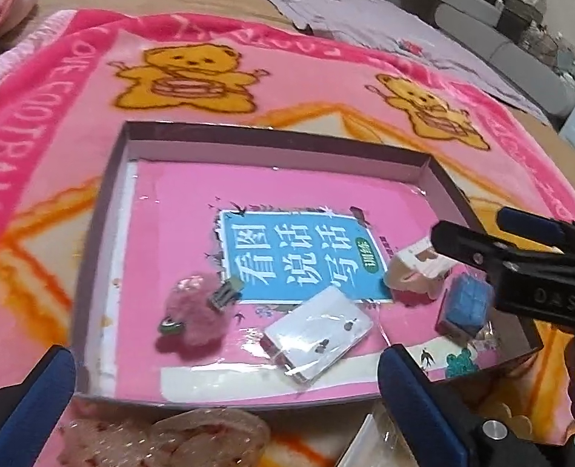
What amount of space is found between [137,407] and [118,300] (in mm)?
86

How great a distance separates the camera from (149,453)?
0.129 m

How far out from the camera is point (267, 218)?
0.287m

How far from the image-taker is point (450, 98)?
64.8 centimetres

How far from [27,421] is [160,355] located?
12.6 centimetres

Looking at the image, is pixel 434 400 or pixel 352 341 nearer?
pixel 434 400

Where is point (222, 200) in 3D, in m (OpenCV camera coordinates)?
(-0.051, -0.026, 0.290)

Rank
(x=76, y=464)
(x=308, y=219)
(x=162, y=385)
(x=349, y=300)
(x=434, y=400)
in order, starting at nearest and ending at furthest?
(x=434, y=400) < (x=76, y=464) < (x=162, y=385) < (x=349, y=300) < (x=308, y=219)

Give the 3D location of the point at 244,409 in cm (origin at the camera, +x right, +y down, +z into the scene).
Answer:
(-1.7, 7.6, 14.8)

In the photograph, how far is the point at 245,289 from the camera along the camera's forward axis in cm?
23.5

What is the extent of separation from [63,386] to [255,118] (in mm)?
347

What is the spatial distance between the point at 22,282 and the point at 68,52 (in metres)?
0.381

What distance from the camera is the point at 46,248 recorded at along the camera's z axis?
0.220 metres

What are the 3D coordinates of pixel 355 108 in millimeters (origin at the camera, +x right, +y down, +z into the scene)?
(96, -167, 479)

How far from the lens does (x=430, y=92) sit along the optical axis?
62.9 cm

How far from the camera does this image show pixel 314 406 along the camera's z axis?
6.21 inches

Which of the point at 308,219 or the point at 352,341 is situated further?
the point at 308,219

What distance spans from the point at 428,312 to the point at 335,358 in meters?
0.098

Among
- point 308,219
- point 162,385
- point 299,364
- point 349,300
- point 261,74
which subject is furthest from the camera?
point 261,74

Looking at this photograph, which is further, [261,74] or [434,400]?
[261,74]

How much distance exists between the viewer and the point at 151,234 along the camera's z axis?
249 millimetres

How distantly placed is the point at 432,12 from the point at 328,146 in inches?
99.97

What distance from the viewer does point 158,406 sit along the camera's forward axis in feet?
0.451
